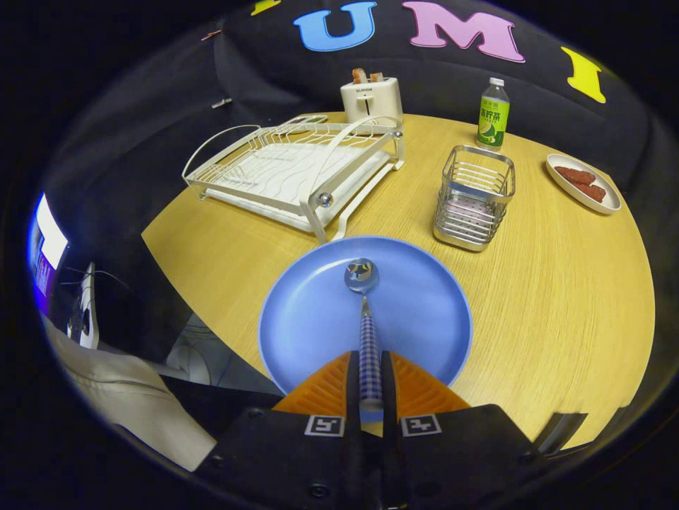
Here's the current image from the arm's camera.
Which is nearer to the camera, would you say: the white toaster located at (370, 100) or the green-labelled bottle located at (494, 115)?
the green-labelled bottle
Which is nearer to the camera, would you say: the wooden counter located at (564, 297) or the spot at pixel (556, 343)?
the spot at pixel (556, 343)
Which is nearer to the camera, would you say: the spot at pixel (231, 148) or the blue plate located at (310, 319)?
the blue plate located at (310, 319)
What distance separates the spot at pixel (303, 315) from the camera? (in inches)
around 8.9 in
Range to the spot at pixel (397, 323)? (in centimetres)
around 19.8 cm
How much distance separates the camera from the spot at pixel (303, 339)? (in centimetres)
around 21.1 cm
